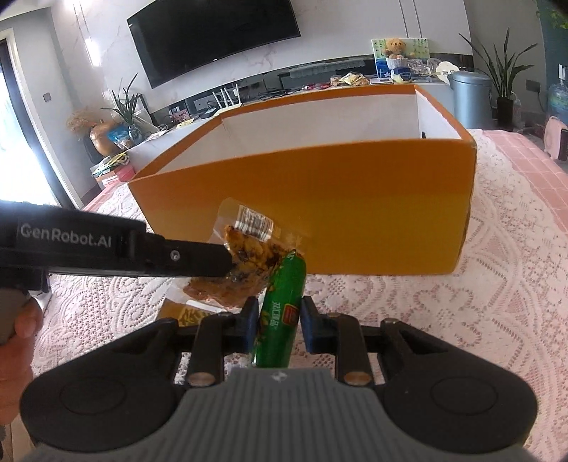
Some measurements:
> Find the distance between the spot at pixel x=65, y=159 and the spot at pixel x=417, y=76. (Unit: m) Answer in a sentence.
The estimated distance from the spot at pixel x=417, y=76 to the spot at pixel x=65, y=159 is 3.178 m.
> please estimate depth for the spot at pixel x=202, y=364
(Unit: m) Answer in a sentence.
The depth of the spot at pixel x=202, y=364 is 0.063 m.
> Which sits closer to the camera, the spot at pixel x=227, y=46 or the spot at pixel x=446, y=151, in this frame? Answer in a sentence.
Looking at the spot at pixel x=227, y=46 and the spot at pixel x=446, y=151, the camera sits closer to the spot at pixel x=446, y=151.
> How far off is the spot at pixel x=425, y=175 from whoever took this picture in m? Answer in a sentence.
Looking through the camera, the spot at pixel x=425, y=175 is about 0.144 m away.
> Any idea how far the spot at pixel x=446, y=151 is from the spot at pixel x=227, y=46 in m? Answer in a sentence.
As the crow flies, the spot at pixel x=446, y=151 to the spot at pixel x=227, y=46 is 1.853 m.
